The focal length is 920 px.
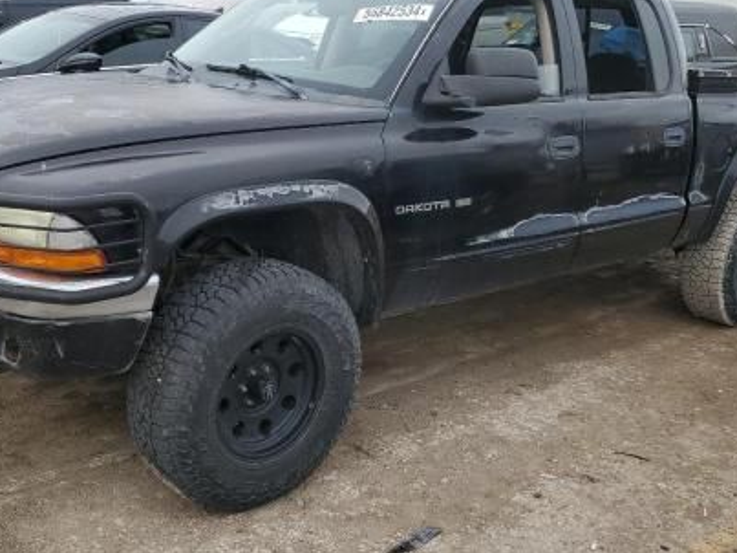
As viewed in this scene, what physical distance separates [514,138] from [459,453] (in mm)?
1280

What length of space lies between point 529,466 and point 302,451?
94cm

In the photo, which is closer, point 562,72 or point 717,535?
point 717,535

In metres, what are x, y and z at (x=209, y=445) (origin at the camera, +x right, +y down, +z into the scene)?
(-0.50, 0.53, 2.89)

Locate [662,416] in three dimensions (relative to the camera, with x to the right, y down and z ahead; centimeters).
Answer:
(129, 61, 413)

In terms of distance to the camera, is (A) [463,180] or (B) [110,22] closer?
(A) [463,180]

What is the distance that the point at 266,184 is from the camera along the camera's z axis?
2949 millimetres

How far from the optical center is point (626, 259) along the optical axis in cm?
458

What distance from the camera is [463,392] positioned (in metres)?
4.21

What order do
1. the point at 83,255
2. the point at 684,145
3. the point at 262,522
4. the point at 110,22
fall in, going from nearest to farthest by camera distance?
the point at 83,255, the point at 262,522, the point at 684,145, the point at 110,22

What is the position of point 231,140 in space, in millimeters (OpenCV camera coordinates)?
(-448, -445, 2979)

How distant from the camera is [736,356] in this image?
495 cm

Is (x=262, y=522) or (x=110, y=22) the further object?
(x=110, y=22)

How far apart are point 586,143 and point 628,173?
1.17ft

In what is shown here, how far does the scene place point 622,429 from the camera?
397cm

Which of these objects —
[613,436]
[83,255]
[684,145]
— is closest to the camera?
[83,255]

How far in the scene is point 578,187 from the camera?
409cm

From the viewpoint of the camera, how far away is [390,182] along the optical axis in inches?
131

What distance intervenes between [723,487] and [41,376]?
2504 millimetres

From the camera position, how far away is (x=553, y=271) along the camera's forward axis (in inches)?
164

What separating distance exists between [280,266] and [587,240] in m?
1.75

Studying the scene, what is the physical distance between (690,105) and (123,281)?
3184 millimetres

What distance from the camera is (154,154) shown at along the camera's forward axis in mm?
2792
